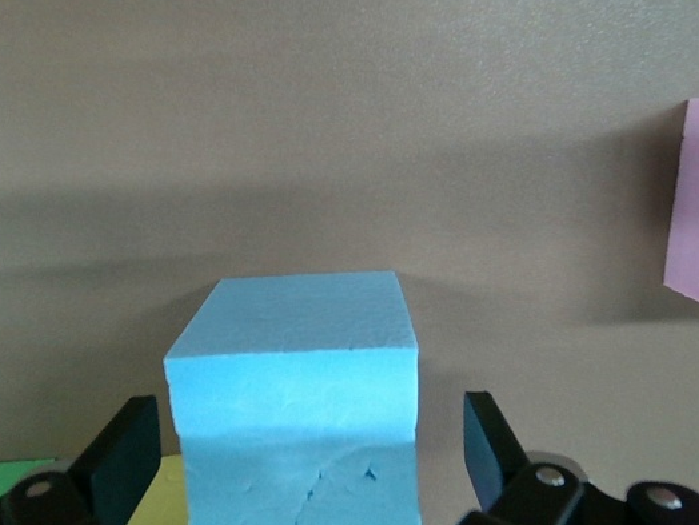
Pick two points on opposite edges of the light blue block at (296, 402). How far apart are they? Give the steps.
True size ≈ 5.5 cm
Endpoints: (171, 405), (417, 401)
Apparent size = sqrt((417 - 171)^2 + (405 - 401)^2) = 246 px
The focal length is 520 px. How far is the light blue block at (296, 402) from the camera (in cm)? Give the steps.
Distance from the camera = focal length * true size / apparent size = 520 * 5.5 / 246 = 11.6 cm
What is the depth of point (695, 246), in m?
0.159
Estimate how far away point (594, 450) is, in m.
0.187
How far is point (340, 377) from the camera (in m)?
0.115
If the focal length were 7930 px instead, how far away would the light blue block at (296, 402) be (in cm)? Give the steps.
Distance from the camera = focal length * true size / apparent size = 7930 * 5.5 / 246 = 177.3 cm
